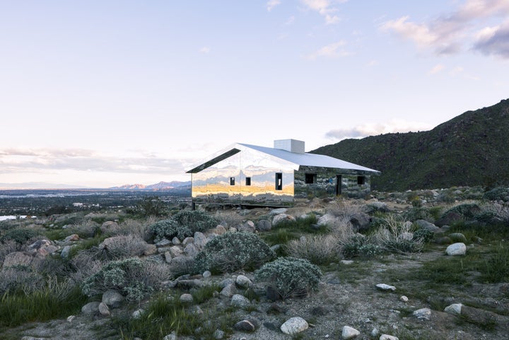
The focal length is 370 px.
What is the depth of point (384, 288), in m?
5.305
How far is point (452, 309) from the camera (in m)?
4.438
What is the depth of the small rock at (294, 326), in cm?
421.5
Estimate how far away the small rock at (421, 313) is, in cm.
435.2
